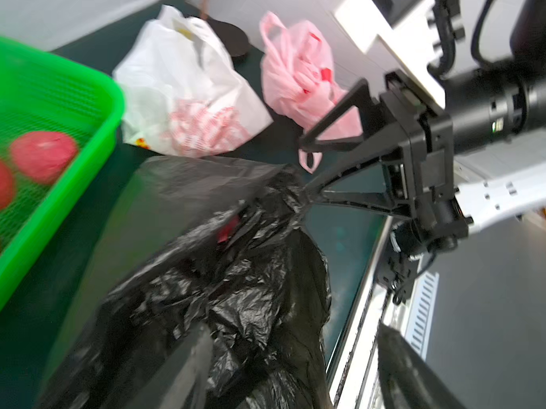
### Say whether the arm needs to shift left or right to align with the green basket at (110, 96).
Left

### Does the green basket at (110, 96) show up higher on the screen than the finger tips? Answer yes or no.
Yes

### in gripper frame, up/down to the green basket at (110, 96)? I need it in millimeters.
Up 27mm

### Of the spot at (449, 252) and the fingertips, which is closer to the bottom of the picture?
The fingertips

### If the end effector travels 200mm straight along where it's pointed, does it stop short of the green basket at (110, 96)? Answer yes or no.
Yes

